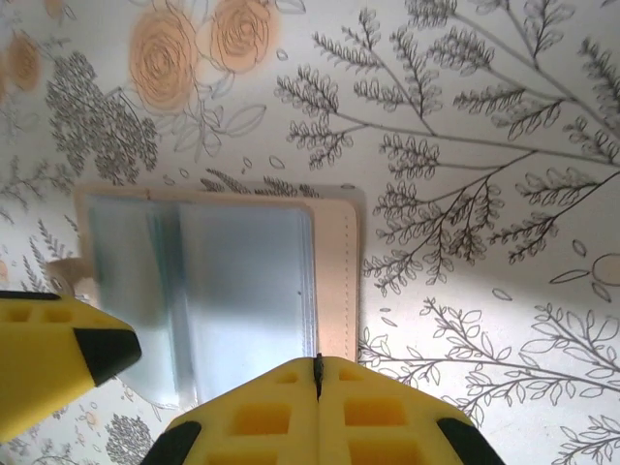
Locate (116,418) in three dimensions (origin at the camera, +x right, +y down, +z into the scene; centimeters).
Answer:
(-12.1, 11.5, 23.0)

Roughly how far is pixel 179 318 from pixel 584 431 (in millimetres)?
153

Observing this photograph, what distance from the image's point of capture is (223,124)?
0.147m

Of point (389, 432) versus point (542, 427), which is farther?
point (542, 427)

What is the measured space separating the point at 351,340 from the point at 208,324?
65mm

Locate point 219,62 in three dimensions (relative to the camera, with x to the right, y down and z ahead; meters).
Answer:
(-0.035, -0.064, 0.143)

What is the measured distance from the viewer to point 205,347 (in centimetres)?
16.8

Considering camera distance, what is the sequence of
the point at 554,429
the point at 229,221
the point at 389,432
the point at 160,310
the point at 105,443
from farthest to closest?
the point at 105,443, the point at 160,310, the point at 229,221, the point at 554,429, the point at 389,432

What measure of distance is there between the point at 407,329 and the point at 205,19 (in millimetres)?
135

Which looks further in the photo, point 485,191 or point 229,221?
point 229,221

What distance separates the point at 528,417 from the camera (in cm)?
11.5

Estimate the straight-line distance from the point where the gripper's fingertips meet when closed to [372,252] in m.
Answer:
0.050

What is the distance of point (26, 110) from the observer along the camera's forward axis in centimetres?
21.0

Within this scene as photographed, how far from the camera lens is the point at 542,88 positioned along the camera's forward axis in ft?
0.319

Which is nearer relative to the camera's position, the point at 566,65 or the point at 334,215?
the point at 566,65

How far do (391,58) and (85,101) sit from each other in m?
0.153

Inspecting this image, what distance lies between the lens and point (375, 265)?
129 millimetres

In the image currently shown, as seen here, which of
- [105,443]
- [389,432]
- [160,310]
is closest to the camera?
[389,432]

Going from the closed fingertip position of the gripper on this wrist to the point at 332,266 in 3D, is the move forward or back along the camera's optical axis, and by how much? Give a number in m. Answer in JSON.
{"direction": "forward", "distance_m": 0.041}

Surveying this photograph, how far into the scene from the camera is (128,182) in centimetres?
18.1

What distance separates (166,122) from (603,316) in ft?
0.554

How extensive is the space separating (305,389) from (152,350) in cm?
13.5

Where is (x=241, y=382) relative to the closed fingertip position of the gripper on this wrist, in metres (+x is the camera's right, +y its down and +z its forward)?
(-0.032, 0.029, 0.069)

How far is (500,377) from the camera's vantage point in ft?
0.383

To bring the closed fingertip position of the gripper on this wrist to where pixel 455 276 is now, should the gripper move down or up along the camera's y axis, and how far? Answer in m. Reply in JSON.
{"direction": "up", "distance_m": 0.022}

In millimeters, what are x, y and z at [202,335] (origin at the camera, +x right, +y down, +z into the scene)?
(-49, 46, 167)

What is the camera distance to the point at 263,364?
0.155 metres
